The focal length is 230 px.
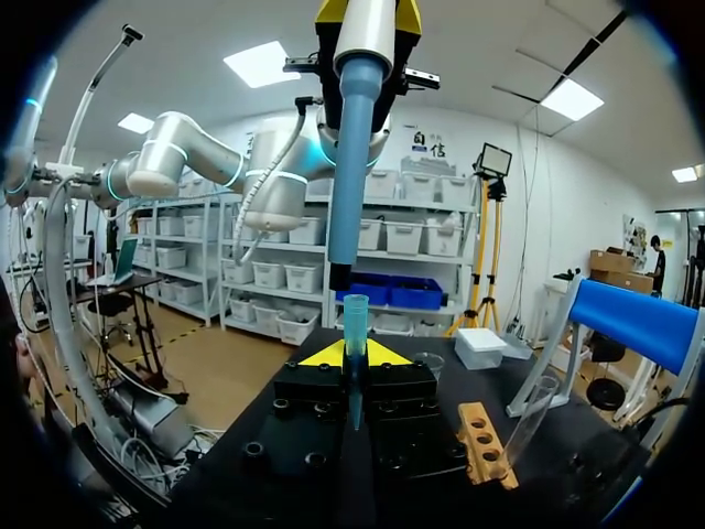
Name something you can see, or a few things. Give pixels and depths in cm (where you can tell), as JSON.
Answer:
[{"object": "small clear vessel", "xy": [427, 362]}, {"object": "white box", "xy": [478, 347], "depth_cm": 47.5}]

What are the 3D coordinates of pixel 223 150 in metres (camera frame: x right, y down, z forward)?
(-0.331, -0.265, 0.461)

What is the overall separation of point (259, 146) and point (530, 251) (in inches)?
110.17

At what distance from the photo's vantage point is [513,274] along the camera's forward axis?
7.070ft

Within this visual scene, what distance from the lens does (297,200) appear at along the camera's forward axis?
0.33 metres

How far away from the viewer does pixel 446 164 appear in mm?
2178

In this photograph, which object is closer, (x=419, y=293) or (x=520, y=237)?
(x=419, y=293)

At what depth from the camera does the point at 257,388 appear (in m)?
1.31

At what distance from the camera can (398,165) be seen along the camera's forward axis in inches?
89.40

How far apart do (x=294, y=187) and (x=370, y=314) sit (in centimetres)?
196.3

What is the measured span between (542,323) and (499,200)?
154.4 centimetres

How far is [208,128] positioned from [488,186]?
12.328 ft

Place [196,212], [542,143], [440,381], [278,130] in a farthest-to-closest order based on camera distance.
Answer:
[196,212]
[542,143]
[440,381]
[278,130]

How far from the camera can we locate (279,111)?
2.44 meters

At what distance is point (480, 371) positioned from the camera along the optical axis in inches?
18.28

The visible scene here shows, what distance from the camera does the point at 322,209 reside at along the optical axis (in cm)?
228.7

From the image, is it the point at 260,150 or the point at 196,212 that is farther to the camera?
the point at 196,212

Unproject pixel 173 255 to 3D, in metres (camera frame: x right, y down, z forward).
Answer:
(-2.355, -0.032, 2.297)
